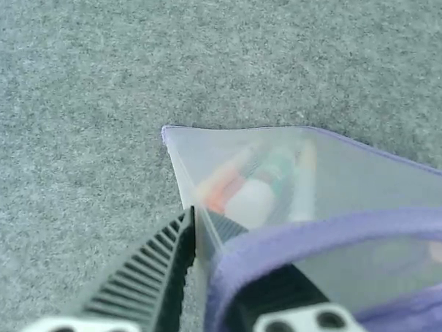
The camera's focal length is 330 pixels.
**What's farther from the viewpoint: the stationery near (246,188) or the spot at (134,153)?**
the spot at (134,153)

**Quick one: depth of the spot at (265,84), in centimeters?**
approximately 30.5 cm

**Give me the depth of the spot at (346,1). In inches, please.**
approximately 12.9 in

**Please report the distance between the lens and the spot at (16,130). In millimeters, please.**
approximately 290 mm

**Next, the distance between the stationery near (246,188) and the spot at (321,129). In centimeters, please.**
approximately 12.4 cm

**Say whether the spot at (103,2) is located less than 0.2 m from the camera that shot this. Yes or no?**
no

